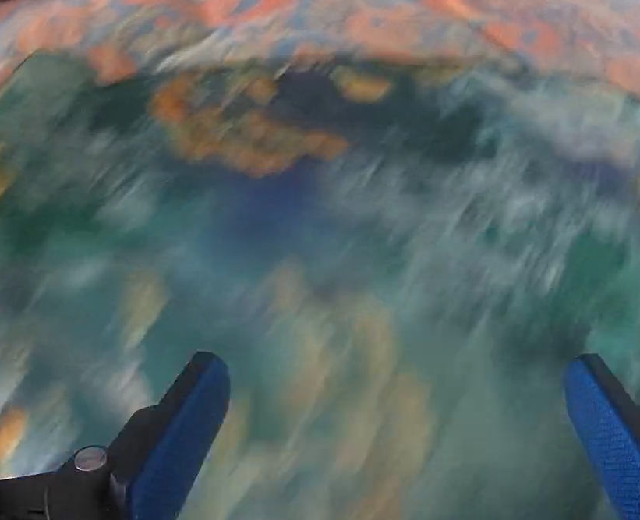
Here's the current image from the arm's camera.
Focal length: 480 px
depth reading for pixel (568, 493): 15.2 centimeters.
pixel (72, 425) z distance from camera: 15.3 centimeters.
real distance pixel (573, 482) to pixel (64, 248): 23.5 centimeters.
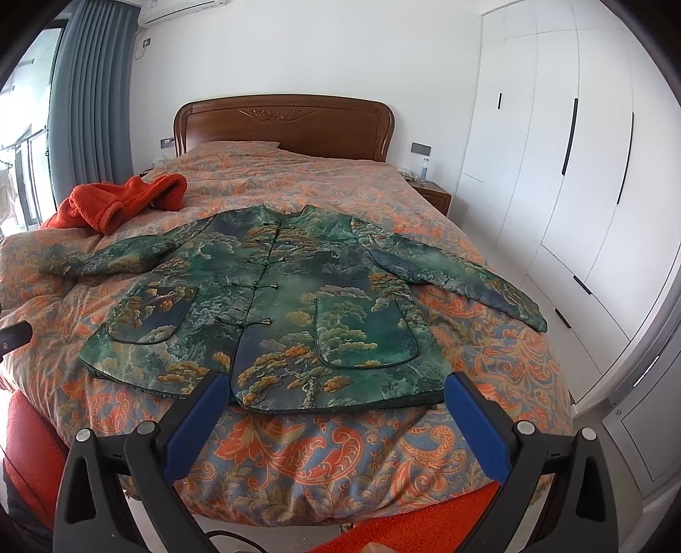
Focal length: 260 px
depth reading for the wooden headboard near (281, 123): 169.1 centimeters.
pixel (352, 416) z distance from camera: 28.8 centimeters.
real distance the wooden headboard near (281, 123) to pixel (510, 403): 213.2 centimeters.
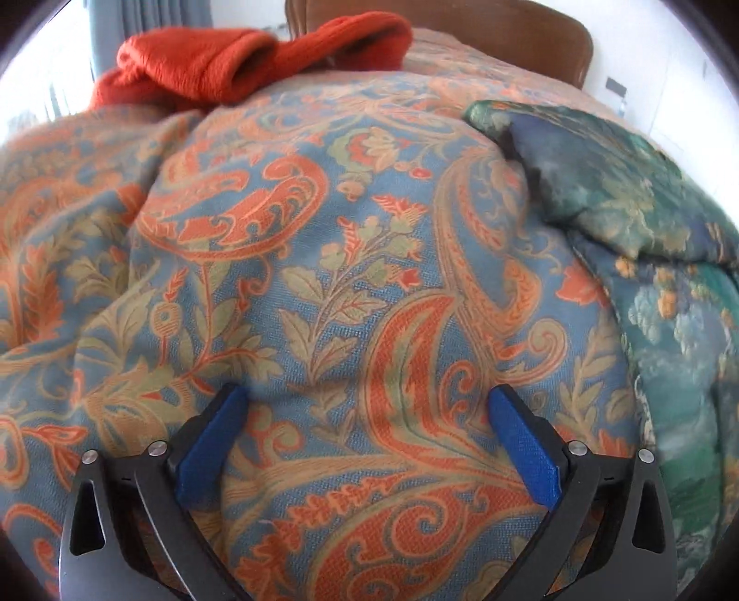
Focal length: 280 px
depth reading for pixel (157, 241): 11.3 centimeters.
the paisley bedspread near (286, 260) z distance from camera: 11.3 centimeters.
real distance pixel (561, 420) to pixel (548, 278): 7.0 centimeters.
